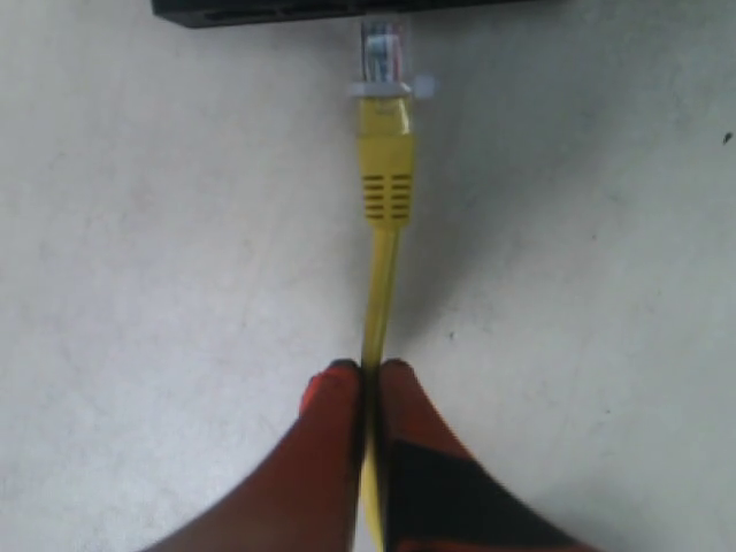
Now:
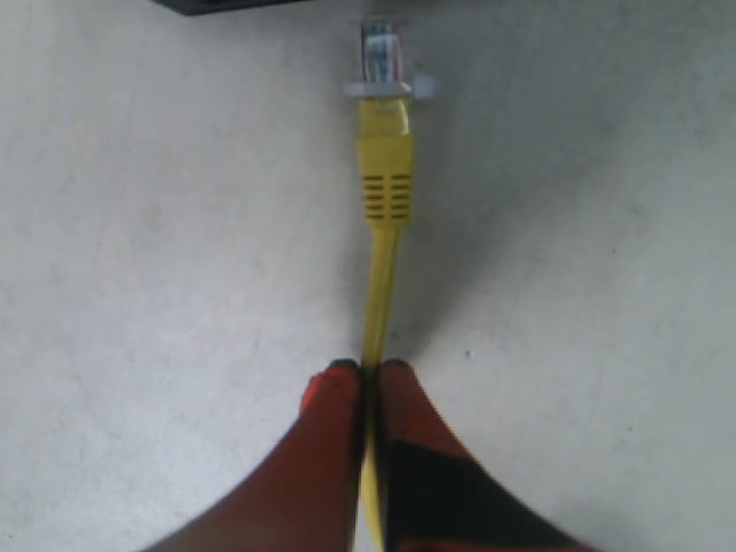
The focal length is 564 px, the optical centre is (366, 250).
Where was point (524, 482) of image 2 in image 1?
[504, 462]
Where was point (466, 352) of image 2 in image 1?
[449, 334]
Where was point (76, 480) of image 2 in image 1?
[64, 456]
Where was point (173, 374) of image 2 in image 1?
[161, 352]
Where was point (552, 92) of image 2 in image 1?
[538, 81]
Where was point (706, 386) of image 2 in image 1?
[681, 371]
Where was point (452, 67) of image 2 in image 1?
[441, 54]
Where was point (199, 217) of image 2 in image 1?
[189, 198]
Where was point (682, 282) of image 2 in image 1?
[660, 269]
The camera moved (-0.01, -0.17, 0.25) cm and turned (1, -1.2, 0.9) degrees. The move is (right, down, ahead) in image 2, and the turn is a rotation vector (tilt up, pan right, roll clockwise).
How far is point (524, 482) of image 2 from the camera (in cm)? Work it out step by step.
Match in image 1: (504, 462)
Lens distortion: small
Corrected for the turn = (504, 462) rotated by (-1, 1.2, -0.9) degrees = (521, 472)
Shift in y = 472 − 482 = -10 px
Pixels from centre = 472 − 250 = 222 px
Depth = (focal length × move down − pixels from centre × move ahead) ÷ shift = (564 × (-0.17) − 222 × 0.25) ÷ (-10) = (-95.88 − 55.5) ÷ (-10) = -151.38 ÷ (-10) = 15.1 cm
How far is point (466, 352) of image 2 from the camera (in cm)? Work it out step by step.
Match in image 1: (449, 334)
Lens distortion: small
Corrected for the turn = (449, 334) rotated by (-1, 1.2, -0.9) degrees = (463, 343)
Shift in y = 343 − 352 = -9 px, too small to triangulate
Depth ≈ 13.6 cm
